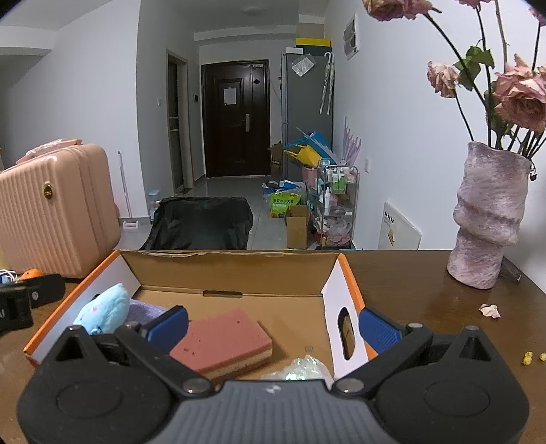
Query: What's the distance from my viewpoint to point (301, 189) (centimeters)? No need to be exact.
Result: 268 cm
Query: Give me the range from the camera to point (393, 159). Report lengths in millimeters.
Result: 1242 mm
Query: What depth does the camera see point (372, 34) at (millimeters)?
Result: 1274 mm
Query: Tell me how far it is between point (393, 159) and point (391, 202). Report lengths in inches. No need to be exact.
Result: 9 in
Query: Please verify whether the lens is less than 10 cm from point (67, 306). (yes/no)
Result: No
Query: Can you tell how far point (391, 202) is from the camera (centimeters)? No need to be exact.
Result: 129 cm
